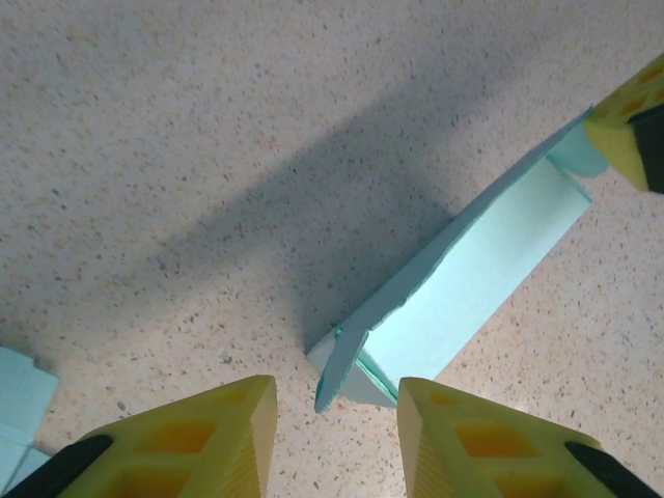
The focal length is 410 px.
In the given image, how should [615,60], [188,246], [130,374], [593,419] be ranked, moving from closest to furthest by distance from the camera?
[130,374] < [188,246] < [593,419] < [615,60]

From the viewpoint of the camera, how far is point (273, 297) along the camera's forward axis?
269 millimetres

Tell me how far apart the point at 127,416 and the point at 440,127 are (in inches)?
12.00

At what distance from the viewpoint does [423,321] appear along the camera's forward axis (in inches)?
6.78

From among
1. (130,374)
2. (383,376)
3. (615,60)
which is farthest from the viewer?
(615,60)

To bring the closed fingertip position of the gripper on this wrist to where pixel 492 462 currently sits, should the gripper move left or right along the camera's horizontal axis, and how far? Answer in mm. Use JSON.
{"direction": "right", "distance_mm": 22}

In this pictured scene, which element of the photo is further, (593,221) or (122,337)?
(593,221)

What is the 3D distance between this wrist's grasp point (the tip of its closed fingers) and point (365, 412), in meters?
0.183

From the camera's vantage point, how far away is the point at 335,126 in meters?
0.314

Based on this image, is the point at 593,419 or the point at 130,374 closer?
the point at 130,374

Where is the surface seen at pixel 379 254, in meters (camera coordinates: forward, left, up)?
(0.292, -0.034, -0.005)

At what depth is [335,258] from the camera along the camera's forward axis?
0.284 m

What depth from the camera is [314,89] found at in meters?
0.319

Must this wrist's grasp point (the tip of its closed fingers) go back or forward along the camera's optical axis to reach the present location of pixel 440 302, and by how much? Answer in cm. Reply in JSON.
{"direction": "forward", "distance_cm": 8.2}

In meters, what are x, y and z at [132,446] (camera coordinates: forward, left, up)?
(0.061, 0.030, -0.030)

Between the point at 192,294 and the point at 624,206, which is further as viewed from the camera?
the point at 624,206

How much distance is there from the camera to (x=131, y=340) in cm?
24.4

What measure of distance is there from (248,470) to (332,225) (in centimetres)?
22.9

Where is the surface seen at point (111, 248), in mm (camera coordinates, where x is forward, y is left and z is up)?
(256, 141, 0)

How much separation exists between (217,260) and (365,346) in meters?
0.141

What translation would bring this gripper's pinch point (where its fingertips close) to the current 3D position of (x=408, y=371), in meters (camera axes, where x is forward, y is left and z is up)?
(0.077, -0.031, -0.018)

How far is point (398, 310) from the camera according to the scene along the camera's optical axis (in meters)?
0.166

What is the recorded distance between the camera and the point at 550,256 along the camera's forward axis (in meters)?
0.320

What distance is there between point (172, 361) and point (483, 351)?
21.0cm

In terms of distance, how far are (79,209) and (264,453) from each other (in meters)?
0.242

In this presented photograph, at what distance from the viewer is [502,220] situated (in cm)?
18.7

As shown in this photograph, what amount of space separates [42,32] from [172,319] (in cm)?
22.9
